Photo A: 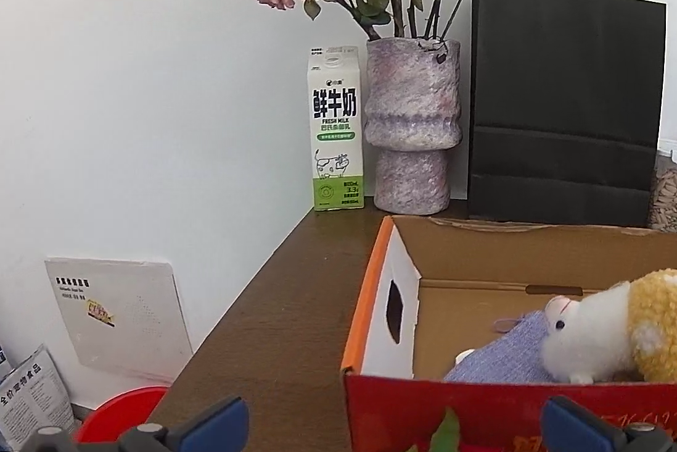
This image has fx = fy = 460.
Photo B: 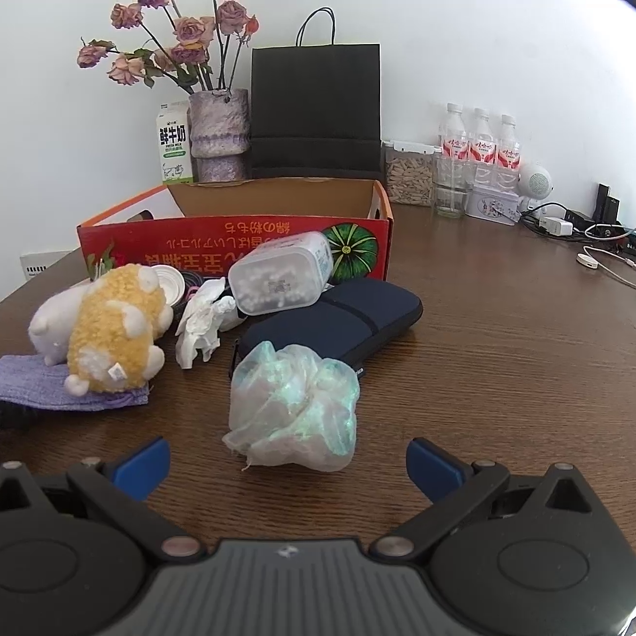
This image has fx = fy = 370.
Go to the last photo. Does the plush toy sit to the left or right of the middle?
left

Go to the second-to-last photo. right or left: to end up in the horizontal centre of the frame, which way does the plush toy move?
left

